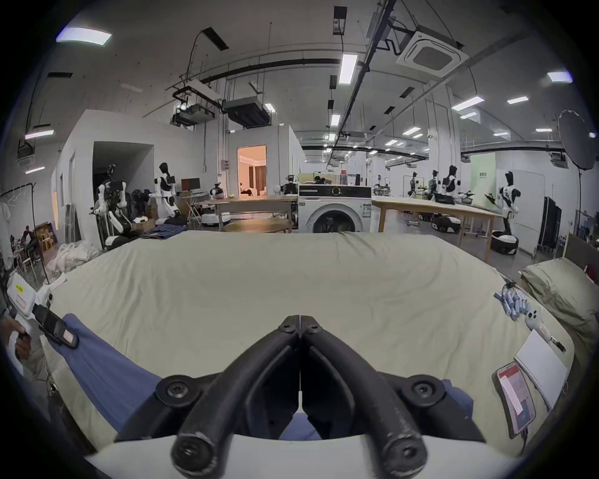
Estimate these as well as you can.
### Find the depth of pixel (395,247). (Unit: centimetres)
73.4 cm

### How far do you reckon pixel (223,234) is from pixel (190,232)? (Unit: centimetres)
29.2 cm

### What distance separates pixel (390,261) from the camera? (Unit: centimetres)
59.1 cm

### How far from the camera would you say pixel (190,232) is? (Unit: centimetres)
106.4 cm

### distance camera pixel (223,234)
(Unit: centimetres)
101.2 cm

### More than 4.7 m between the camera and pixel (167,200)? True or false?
false

